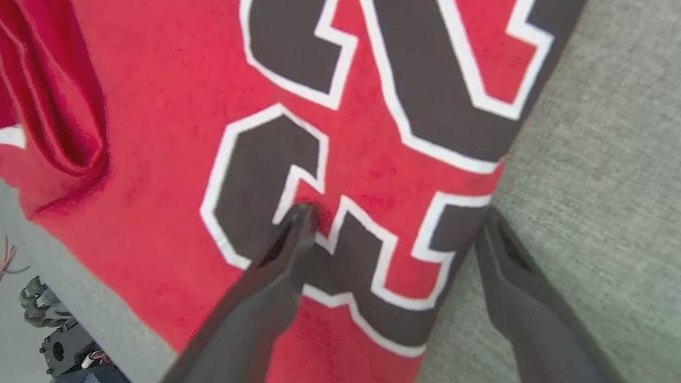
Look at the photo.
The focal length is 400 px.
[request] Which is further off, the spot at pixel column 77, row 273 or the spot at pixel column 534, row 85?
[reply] the spot at pixel column 77, row 273
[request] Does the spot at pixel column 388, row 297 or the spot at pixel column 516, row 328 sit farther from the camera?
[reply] the spot at pixel column 388, row 297
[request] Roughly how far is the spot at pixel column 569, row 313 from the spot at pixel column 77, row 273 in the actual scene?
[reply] 21.0 cm
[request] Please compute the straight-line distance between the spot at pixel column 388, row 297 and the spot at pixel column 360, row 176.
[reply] 3.0 cm
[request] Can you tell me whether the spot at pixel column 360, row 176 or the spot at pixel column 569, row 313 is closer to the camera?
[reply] the spot at pixel column 569, row 313
